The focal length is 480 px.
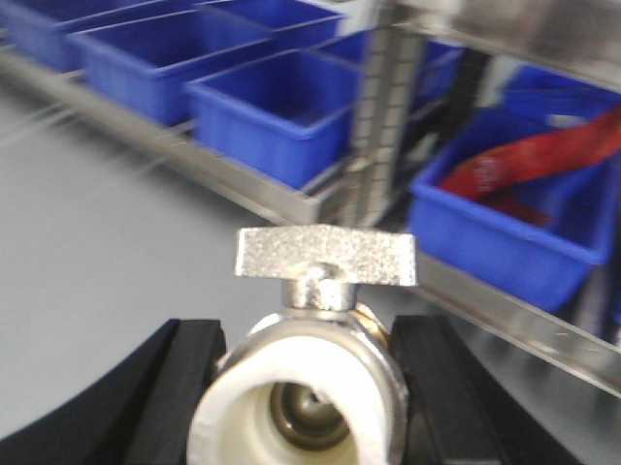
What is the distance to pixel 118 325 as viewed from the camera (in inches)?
48.34

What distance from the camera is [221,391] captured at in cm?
9.2

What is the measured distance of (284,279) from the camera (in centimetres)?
11.0

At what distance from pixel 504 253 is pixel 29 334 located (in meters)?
1.111

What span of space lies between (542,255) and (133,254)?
1078mm

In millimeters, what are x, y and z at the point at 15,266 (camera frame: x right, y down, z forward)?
(-799, 156, 1352)

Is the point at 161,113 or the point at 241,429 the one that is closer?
the point at 241,429

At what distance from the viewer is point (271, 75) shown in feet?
4.975

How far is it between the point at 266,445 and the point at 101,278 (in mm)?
1348

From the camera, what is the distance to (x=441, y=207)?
3.008 ft

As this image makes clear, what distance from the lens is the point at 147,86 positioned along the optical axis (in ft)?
4.440

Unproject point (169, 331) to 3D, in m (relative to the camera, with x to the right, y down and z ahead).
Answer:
(-0.029, 0.027, 0.108)

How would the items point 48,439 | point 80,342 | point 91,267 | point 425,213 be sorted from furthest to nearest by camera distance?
point 91,267
point 80,342
point 425,213
point 48,439

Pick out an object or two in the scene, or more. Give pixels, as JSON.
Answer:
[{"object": "silver valve", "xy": [302, 388]}]

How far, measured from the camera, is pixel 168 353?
103 mm

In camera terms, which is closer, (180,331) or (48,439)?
(48,439)

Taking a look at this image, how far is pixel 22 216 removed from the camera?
150.2 cm

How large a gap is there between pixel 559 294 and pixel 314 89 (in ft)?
3.507
